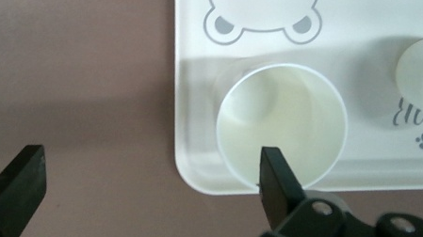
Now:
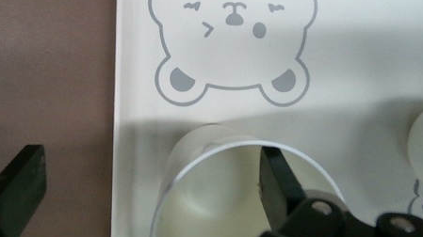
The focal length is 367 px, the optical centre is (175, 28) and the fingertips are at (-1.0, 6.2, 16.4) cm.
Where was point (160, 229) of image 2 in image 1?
[210, 135]
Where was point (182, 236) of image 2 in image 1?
[225, 139]
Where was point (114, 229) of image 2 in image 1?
[176, 135]
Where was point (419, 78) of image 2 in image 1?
[407, 21]
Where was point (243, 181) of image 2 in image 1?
[270, 99]
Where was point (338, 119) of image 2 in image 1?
[343, 53]
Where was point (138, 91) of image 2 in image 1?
[190, 35]
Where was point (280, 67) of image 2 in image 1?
[299, 14]
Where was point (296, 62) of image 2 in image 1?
[311, 10]
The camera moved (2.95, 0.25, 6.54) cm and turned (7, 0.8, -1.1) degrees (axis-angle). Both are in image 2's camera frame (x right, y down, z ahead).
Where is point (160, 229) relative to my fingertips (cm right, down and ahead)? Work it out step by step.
Same point in image 1: (210, 135)
Lens distortion: small
Without the rotation = (210, 135) rotated by (-7, -0.8, 1.1) degrees = (204, 186)
Parallax in x = 204 − 160 = 44 px
Pixels from centre = 204 − 175 = 29 px
Depth = (focal length × move right − pixels from centre × move ahead) / parallax = (367 × 2.95 − 29 × 6.54) / 44 = (1082.65 − 189.66) / 44 = 892.99 / 44 = 20.3 cm
Right of the camera = (x − centre x) × depth / focal length = (160 − 175) × 20.3 / 367 = -0.8 cm
Down from the camera = (y − centre y) × depth / focal length = (229 − 28) × 20.3 / 367 = 11.1 cm
From the fingertips = (right, down, depth) − fingertips = (-0.8, 11.1, 20.3) − (-1.0, 6.2, 16.4) = (0.2, 4.9, 3.9) cm
Would closing now pinch that exact spot? no
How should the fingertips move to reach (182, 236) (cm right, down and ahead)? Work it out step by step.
Same point in image 1: (225, 139)
Lens distortion: small
Without the rotation = (225, 139) rotated by (-7, -0.8, 1.1) degrees = (219, 191)
Parallax in y = 191 − 236 = -45 px
Pixels from centre = 191 − 28 = 163 px
Depth = (focal length × move down − pixels from centre × move ahead) / parallax = (367 × 0.25 − 163 × 6.54) / (-45) = (91.75 − 1066.02) / (-45) = -974.27 / (-45) = 21.7 cm
Right of the camera ≈ 0.4 cm
Down from the camera ≈ 12.5 cm
From the fingertips = (right, down, depth) − fingertips = (0.4, 12.5, 21.7) − (-1.0, 6.2, 16.4) = (1.4, 6.3, 5.3) cm
Would closing now pinch that exact spot? no
